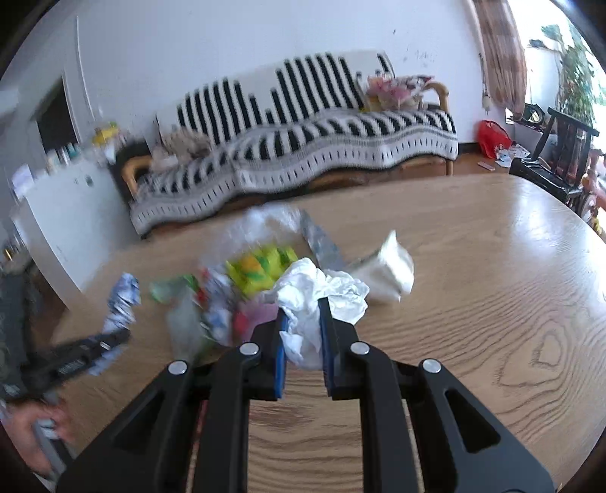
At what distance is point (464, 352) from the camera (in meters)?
0.152

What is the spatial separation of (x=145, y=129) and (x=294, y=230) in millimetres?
1722

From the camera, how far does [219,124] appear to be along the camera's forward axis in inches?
47.79

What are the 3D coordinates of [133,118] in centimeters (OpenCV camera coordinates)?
(-128.6, -97.9, 118.8)

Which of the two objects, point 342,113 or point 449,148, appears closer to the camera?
point 449,148

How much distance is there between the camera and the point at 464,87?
4.230 feet

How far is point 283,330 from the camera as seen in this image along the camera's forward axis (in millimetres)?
93

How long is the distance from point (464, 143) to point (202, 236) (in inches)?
87.54

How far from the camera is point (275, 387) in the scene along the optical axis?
0.205 ft

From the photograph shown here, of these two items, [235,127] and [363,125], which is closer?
[363,125]

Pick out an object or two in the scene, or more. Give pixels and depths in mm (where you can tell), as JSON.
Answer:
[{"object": "clear bag", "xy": [261, 224]}, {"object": "yellow-green packet", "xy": [261, 269], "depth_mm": 234}, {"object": "white cabinet", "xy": [68, 212]}, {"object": "black-and-white striped cover", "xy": [303, 152], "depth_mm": 866}, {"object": "white crumpled bag", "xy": [390, 273], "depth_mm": 180}, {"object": "crumpled white tissue", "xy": [322, 288], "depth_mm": 124}]

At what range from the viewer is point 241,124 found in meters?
1.217

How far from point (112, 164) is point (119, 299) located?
1.592m

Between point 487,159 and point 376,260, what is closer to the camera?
point 376,260

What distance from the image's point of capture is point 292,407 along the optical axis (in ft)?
0.523

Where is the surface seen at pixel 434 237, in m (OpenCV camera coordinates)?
(0.173, -0.016, 0.277)

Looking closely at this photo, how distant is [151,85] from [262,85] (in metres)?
0.868

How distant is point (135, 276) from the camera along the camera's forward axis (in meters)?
0.383
